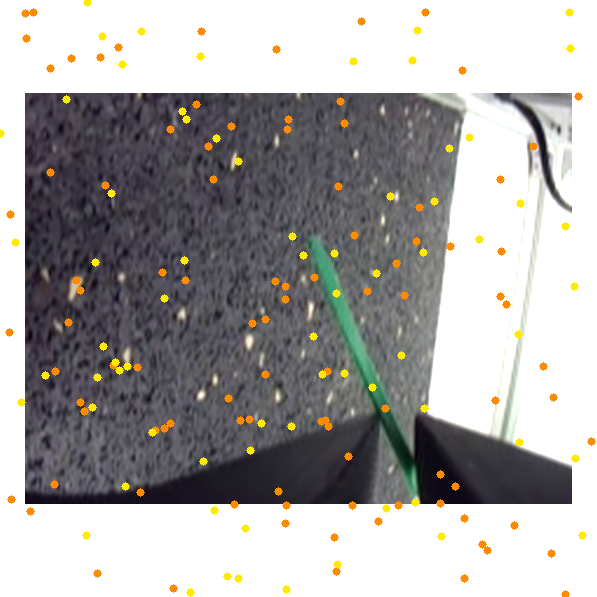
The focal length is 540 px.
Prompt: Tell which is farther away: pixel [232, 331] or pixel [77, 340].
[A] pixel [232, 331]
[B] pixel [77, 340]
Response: A

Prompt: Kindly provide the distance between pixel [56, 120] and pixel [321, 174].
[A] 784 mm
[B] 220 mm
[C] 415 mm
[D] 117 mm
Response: D

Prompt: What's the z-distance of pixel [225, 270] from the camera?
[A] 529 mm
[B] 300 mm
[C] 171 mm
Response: C

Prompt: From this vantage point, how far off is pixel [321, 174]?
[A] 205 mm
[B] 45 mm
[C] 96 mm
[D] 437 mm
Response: A

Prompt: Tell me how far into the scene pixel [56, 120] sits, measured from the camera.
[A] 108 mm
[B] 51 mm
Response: A

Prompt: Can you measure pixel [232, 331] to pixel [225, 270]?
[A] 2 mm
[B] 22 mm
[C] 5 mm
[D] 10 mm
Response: B

